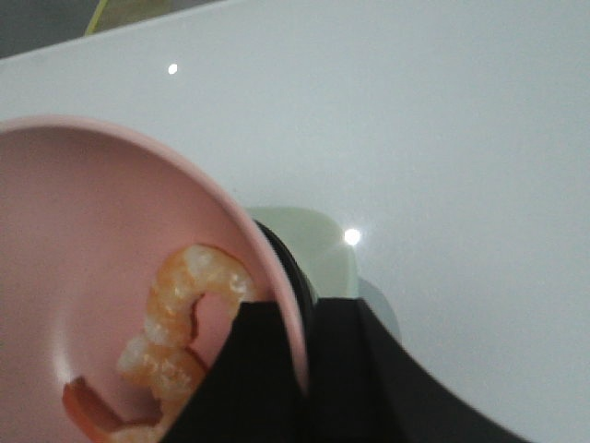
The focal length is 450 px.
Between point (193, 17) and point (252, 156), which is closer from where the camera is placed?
point (252, 156)

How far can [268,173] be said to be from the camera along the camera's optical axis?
390mm

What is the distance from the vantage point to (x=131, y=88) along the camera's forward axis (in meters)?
0.524

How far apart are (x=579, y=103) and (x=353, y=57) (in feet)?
0.616

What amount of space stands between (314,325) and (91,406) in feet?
0.327

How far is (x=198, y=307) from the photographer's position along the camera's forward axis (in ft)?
0.503

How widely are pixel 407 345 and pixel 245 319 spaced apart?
21.6 cm

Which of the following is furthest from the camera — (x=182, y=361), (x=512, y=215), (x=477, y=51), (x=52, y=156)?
(x=477, y=51)

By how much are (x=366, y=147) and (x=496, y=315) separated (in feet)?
0.525

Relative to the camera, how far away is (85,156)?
0.131m

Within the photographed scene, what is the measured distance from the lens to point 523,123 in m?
0.331

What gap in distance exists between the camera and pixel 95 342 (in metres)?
0.160

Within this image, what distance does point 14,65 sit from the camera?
0.651 metres

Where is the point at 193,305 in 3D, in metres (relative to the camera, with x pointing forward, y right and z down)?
(0.152, -0.033, 0.032)

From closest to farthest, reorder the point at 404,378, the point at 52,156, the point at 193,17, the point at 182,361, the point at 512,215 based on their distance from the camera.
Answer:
the point at 404,378
the point at 52,156
the point at 182,361
the point at 512,215
the point at 193,17

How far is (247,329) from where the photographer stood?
96mm

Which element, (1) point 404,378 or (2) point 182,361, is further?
(2) point 182,361

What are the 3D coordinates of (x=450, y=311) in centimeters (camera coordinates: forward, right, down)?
(29.0, 10.0, 6.4)

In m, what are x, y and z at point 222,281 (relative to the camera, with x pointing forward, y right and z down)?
(0.141, -0.022, 0.022)

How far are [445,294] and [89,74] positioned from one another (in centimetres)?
49.8

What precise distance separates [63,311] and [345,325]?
0.357 ft

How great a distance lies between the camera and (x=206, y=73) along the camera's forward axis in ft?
1.596

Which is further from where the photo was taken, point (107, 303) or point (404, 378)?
point (107, 303)
